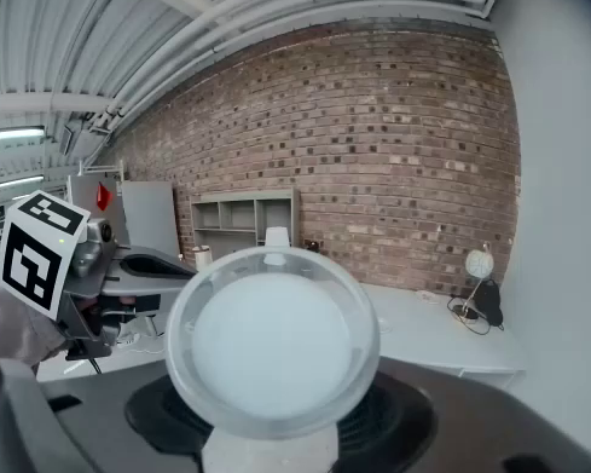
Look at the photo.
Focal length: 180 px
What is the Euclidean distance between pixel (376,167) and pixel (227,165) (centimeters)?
As the crow flies, pixel (376,167) to pixel (227,165) is 104.4 cm.

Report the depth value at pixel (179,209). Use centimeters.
Pixel (179,209) is at a depth of 163.2 cm.

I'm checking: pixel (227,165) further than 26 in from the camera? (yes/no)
yes

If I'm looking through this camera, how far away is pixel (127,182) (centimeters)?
In this image, the depth of pixel (127,182) is roughly 112.2 cm.

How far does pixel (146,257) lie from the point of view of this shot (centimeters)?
In this image, the depth of pixel (146,257) is roughly 15.9 cm.

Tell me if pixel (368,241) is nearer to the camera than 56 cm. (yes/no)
no

